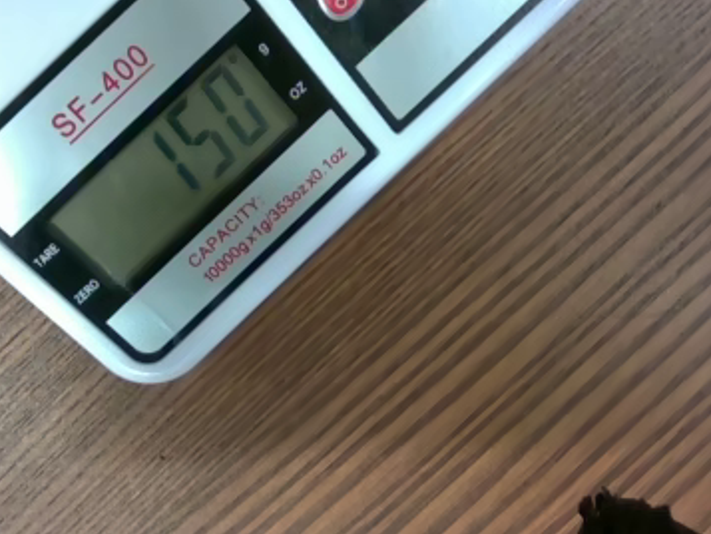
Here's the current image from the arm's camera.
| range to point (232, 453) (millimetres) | 158 |
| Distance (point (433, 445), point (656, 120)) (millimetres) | 101 |
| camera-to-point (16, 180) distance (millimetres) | 119 |
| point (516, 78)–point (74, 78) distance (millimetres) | 102 |
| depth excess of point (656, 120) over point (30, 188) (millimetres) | 52 |
